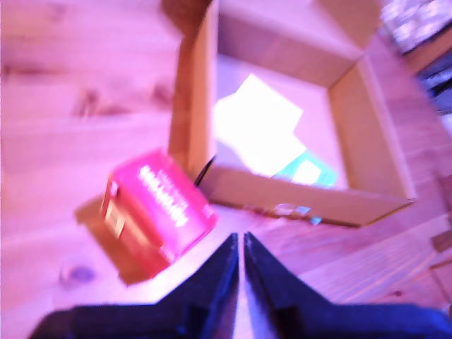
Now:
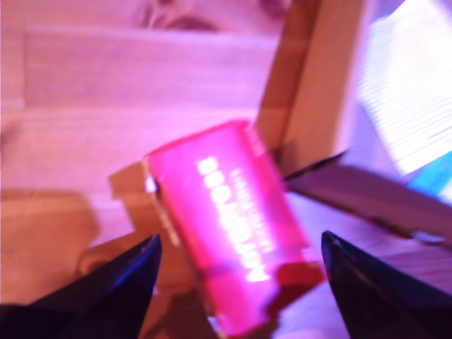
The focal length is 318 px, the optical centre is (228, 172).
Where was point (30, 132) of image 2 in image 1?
[12, 189]
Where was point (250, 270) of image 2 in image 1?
[176, 220]
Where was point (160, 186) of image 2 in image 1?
[120, 185]
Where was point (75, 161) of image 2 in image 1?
[47, 204]
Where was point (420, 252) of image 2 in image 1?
[286, 225]
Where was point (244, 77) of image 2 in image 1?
[154, 137]
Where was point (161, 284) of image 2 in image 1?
[121, 274]
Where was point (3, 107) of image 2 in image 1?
out of view
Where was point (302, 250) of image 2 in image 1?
[203, 207]
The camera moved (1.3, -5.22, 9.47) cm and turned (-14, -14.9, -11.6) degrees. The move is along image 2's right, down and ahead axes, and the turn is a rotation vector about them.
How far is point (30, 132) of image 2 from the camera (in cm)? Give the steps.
Same point in image 1: (12, 189)
Lens distortion: small
Without the rotation = (12, 189) rotated by (14, 14.9, 11.6) degrees = (120, 81)
Parallax in x = 120 - 30 = 90 px
Pixels from centre = 120 - 228 = -108 px
Depth = (focal length · move right - pixels from centre · move ahead) / parallax = (318 · 1.3 - (-108) · 9.47) / 90 = (413.4 - (-1022.76)) / 90 = 1436.16 / 90 = 16.0 cm
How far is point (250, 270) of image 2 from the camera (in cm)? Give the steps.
Same point in image 1: (176, 220)
Lens distortion: small
Without the rotation = (176, 220) rotated by (14, 14.9, 11.6) degrees = (259, 139)
Parallax in y = 139 - 270 = -131 px
Pixels from centre = 139 - 172 = -33 px
Depth = (focal length · move down - pixels from centre · move ahead) / parallax = (318 · (-5.22) - (-33) · 9.47) / (-131) = (-1659.96 - (-312.51)) / (-131) = -1347.45 / (-131) = 10.3 cm
